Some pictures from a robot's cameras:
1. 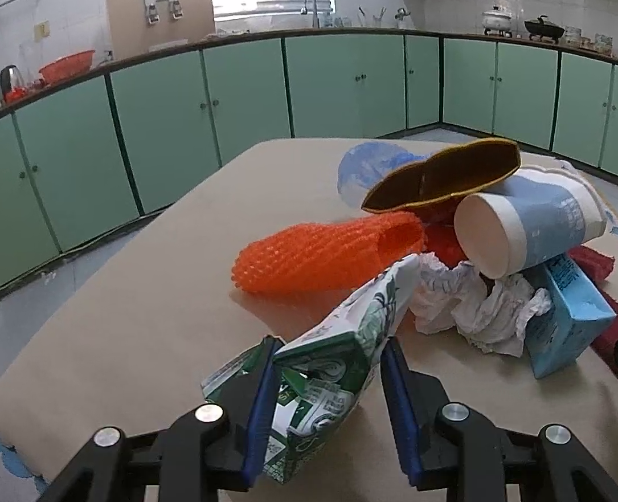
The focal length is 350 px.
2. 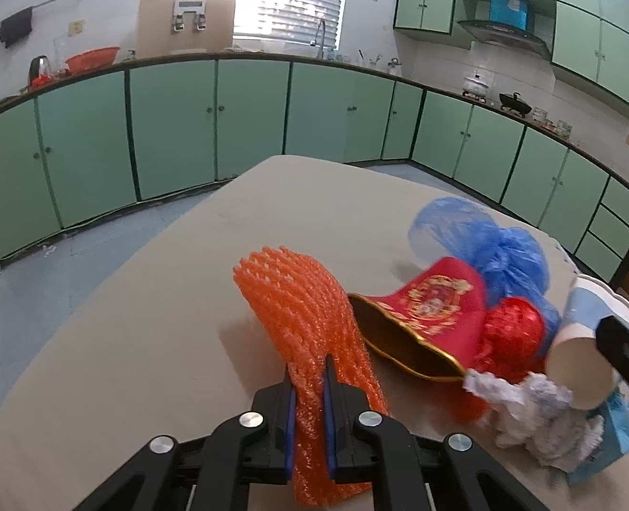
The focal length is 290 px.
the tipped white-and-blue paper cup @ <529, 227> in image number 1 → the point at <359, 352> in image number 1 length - 0.122 m
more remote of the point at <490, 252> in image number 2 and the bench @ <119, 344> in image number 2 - the point at <490, 252> in image number 2
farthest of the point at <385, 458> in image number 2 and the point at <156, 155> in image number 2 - the point at <156, 155> in image number 2
